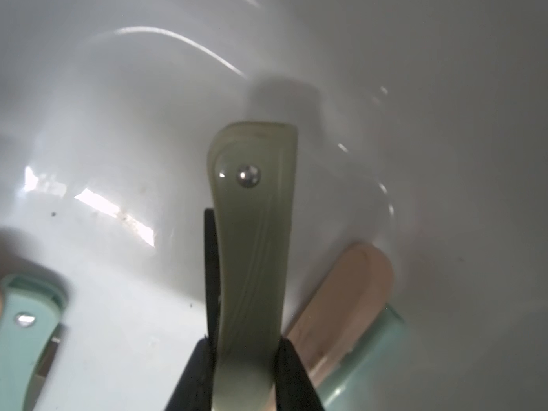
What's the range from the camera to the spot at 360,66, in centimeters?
~8.2 centimeters

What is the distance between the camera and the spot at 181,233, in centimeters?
~8.8 centimeters

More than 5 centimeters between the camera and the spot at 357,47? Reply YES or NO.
YES

